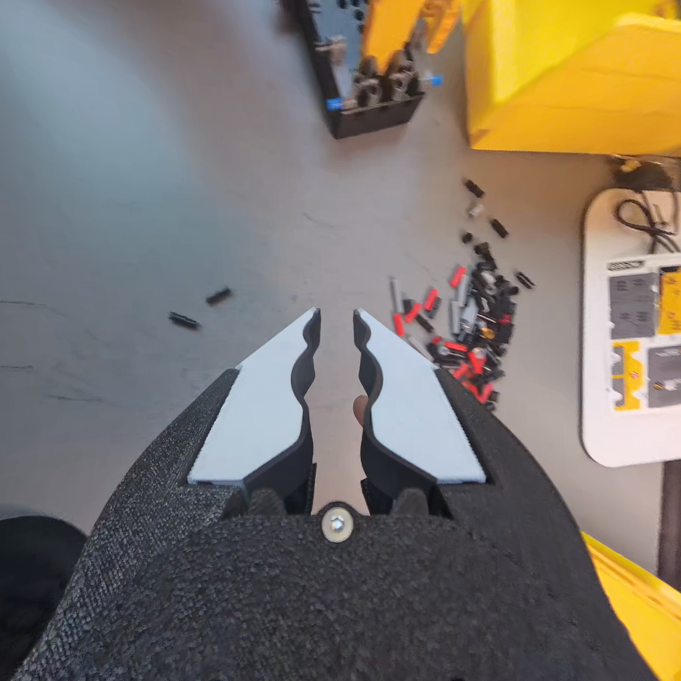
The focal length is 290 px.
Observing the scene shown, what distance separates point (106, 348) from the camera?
0.575ft

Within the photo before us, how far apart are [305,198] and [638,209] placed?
0.268 meters

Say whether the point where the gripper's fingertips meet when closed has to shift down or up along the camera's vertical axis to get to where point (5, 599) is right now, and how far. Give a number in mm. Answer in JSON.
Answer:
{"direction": "down", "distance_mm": 152}

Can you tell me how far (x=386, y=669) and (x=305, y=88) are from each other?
262 mm

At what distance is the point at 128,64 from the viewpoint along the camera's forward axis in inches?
6.79

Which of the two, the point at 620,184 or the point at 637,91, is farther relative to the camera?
the point at 620,184

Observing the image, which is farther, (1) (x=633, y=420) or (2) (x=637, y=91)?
(1) (x=633, y=420)

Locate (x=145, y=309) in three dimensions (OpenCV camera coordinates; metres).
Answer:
(-0.122, -0.019, 0.178)

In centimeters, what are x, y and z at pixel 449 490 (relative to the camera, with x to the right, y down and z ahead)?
(2.3, 3.2, 6.1)

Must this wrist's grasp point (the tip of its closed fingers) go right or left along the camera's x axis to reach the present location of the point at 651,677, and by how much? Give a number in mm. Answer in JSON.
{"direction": "right", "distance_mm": 43}

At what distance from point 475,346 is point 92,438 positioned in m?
0.260

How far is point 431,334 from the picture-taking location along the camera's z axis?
8.30 inches

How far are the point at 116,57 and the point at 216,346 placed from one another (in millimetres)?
182

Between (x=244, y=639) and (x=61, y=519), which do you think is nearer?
(x=244, y=639)

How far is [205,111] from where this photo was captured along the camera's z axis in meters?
0.181

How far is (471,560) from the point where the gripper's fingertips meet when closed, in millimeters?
119

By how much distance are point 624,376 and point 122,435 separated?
0.372m

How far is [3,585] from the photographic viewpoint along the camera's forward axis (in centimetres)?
15.2

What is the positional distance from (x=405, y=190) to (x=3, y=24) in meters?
0.251

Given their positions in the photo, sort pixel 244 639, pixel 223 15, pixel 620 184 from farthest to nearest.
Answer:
pixel 620 184, pixel 223 15, pixel 244 639

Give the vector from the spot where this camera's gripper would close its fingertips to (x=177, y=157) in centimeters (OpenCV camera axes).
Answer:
(-10.2, -10.0, 2.6)

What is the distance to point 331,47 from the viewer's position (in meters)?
0.154

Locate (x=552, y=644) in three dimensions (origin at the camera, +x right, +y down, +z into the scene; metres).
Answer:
(0.029, 0.042, 0.039)

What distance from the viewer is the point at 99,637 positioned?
4.0 cm

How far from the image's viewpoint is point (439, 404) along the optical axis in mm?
82

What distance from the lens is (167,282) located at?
180 mm

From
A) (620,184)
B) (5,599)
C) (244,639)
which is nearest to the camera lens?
(244,639)
